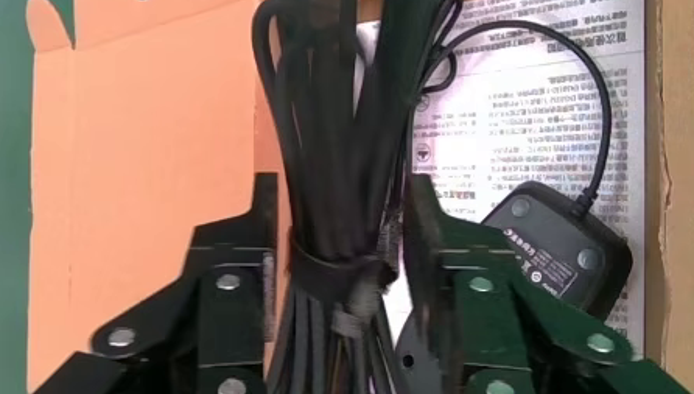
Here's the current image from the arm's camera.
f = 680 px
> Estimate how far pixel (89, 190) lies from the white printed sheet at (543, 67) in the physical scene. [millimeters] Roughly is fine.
289 mm
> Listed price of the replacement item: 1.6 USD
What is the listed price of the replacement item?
The listed price of the replacement item is 1.6 USD.
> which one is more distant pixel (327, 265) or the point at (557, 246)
The point at (557, 246)
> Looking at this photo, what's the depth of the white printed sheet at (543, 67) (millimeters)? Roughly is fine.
253 mm
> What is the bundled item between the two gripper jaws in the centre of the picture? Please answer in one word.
Cable
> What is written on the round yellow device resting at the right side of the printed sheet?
The device on the right side of the sheet is black and roughly square, not round and yellow.
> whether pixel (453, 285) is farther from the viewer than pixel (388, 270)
Nope
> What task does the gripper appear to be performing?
Grasping a bundled cable
